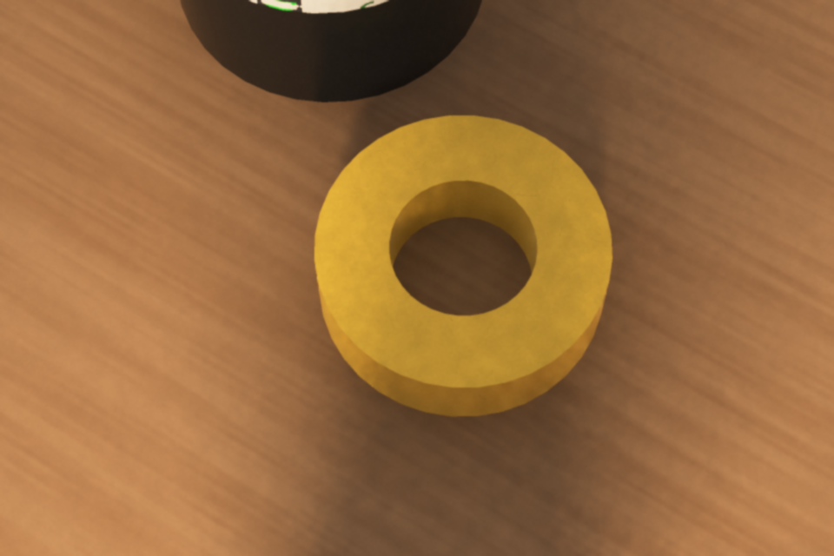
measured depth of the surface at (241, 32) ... 393 mm
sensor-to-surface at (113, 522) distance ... 373 mm
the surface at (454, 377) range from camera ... 366 mm
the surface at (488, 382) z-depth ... 365 mm
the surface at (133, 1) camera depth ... 424 mm
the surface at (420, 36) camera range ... 398 mm
